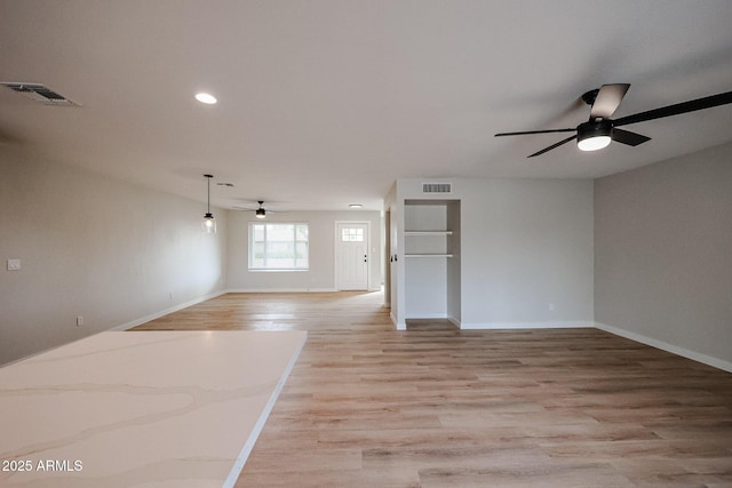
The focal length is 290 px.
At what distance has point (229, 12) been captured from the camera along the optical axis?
1344 mm

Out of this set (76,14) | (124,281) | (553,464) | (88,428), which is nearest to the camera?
(88,428)

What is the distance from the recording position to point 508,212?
4.71 m

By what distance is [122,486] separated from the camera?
458 millimetres

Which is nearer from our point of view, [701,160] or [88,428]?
[88,428]

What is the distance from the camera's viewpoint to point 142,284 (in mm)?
5066

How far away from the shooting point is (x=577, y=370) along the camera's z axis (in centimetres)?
312

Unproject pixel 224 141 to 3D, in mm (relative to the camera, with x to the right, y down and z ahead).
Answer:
(-1409, -1027, 2912)

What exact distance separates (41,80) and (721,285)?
6246 mm

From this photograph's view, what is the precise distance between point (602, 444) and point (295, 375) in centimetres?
254

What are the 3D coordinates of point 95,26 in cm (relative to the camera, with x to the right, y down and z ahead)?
(-132, -106, 143)

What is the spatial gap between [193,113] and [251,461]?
2.52 m

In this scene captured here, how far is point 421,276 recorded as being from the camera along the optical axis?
532cm

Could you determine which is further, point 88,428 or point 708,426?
point 708,426

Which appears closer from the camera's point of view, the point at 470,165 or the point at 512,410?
the point at 512,410

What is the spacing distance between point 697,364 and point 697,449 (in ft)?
6.58

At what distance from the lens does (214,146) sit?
308 centimetres

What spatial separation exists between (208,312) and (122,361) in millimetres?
5363

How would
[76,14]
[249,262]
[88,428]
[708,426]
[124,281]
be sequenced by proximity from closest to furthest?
[88,428], [76,14], [708,426], [124,281], [249,262]

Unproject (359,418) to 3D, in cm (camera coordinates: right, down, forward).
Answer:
(-5, 135, 226)

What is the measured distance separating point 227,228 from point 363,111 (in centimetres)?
721

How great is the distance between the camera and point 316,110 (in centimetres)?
227

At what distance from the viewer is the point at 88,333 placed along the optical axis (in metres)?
3.98
